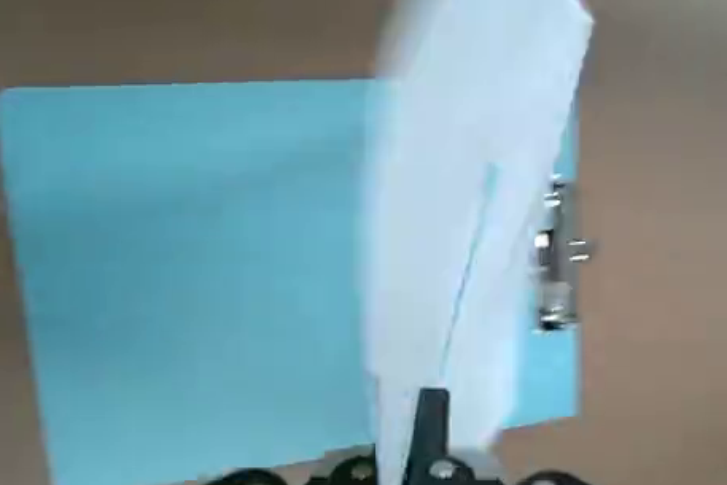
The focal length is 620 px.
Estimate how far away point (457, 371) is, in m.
0.240
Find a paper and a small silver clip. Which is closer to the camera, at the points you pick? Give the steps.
Paper: pixel (489, 34), depth ≈ 20.9 cm
Small silver clip: pixel (563, 252), depth ≈ 38.7 cm
Depths: 20.9 < 38.7
Closer to the camera: paper
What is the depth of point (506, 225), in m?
0.221
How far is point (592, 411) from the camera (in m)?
0.411
